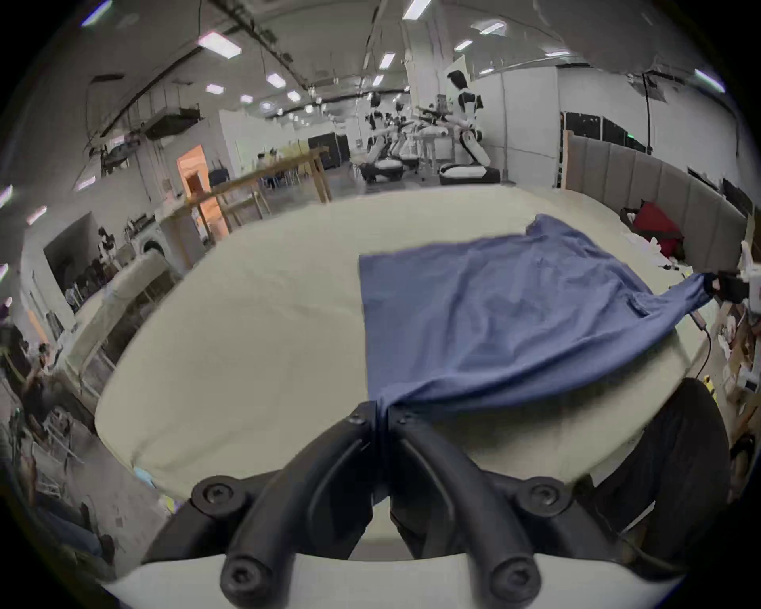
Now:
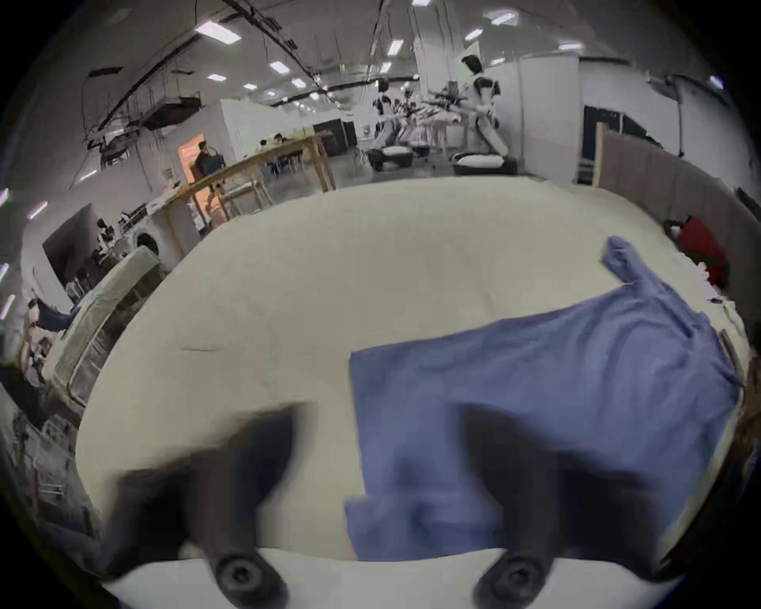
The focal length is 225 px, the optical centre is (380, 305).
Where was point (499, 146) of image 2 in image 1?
[482, 157]
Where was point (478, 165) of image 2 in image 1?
[463, 175]
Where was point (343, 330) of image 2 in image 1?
[347, 281]
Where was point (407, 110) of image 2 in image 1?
[398, 124]
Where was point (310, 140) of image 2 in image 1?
[309, 158]
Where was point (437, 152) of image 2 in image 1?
[426, 165]
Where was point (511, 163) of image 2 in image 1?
[493, 173]
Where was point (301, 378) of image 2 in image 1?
[323, 305]
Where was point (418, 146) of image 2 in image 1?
[408, 158]
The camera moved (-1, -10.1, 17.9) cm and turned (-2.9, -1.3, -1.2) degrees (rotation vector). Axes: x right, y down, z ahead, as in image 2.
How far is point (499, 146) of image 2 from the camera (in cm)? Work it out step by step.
Match in image 1: (482, 157)
Lens distortion: too large to triangulate
Depth ≈ 178.3 cm
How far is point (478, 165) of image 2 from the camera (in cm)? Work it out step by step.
Match in image 1: (463, 175)
Lens distortion: too large to triangulate
Depth ≈ 185.4 cm
